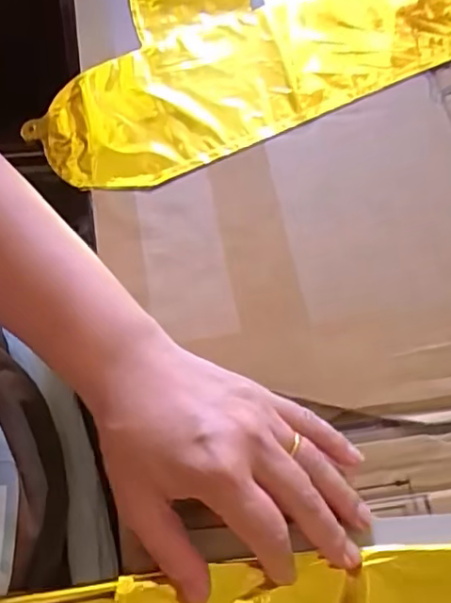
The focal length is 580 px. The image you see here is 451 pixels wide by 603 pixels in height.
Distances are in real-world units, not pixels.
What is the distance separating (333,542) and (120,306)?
0.15 meters

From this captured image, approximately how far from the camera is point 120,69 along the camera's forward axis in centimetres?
41.4

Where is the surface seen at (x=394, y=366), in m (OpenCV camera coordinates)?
(0.095, 0.038, 0.347)

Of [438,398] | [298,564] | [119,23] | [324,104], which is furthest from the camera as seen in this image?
[119,23]

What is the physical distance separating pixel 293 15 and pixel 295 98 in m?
0.09

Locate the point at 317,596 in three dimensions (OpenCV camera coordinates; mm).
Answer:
(44, 146, 294)

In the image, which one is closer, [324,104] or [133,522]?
[133,522]

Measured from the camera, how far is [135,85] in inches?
16.20

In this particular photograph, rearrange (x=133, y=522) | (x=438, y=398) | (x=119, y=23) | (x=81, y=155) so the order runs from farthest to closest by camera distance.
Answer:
(x=119, y=23)
(x=81, y=155)
(x=438, y=398)
(x=133, y=522)

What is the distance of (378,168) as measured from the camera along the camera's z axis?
0.40 m

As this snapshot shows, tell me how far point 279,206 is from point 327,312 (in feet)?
0.25

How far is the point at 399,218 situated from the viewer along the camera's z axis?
0.39 meters

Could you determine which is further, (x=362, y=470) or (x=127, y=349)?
(x=362, y=470)

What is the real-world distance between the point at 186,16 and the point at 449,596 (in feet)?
1.35

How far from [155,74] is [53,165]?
0.329ft

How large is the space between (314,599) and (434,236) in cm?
22.7

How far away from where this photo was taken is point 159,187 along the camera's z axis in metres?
0.38

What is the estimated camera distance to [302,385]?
0.34 m

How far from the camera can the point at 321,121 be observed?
41.2 cm

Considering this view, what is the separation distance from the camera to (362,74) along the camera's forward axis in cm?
43.5

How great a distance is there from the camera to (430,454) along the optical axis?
1.087ft

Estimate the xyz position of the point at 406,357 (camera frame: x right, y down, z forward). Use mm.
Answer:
(102, 32, 350)

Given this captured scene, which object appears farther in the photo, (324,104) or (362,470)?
(324,104)
